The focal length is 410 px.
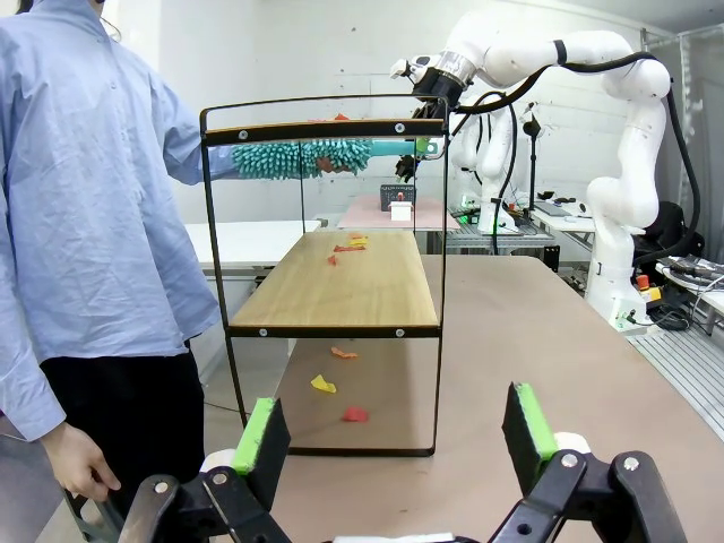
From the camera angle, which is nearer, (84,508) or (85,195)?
(85,195)

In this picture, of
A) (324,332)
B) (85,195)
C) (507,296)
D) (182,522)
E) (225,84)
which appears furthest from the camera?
(225,84)

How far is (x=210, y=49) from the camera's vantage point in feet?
7.15

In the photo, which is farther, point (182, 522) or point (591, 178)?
point (591, 178)

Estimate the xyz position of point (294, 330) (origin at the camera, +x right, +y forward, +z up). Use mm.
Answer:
(-62, 372, -49)

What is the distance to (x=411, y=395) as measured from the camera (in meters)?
0.53

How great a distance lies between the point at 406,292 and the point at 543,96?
143.83 inches

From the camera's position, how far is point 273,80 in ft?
10.79

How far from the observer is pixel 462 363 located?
608 mm

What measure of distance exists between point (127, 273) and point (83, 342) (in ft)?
0.36

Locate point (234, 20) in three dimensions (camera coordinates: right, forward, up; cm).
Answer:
(-94.2, 250.9, 189.5)

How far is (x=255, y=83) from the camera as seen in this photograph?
3.11m

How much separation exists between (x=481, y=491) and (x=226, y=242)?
124.8 cm

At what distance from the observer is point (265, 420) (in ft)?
0.39

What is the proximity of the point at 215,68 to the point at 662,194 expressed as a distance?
3921mm

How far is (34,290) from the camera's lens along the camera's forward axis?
0.39m

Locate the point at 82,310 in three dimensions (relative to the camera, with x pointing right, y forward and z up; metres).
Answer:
(-0.353, 0.432, -0.041)

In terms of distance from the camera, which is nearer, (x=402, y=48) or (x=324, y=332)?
(x=324, y=332)

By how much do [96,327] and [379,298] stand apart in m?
0.36

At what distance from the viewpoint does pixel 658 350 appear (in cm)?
84.6

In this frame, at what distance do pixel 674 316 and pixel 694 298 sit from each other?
15.9cm

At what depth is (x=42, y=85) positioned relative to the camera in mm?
339

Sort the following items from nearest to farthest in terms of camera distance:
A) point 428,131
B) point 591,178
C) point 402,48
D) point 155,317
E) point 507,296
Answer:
point 428,131 < point 155,317 < point 507,296 < point 402,48 < point 591,178
